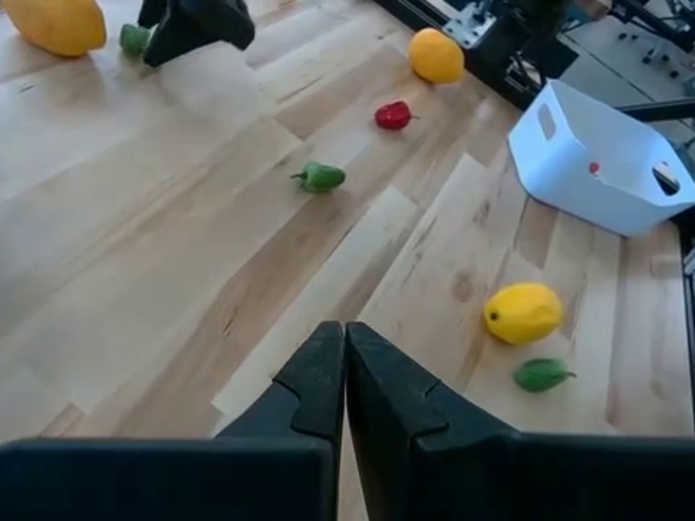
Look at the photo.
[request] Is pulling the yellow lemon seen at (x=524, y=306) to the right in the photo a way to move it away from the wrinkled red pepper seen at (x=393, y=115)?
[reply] yes
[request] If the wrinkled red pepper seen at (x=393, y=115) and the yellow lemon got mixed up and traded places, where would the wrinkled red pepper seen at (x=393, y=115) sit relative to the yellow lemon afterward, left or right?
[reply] right
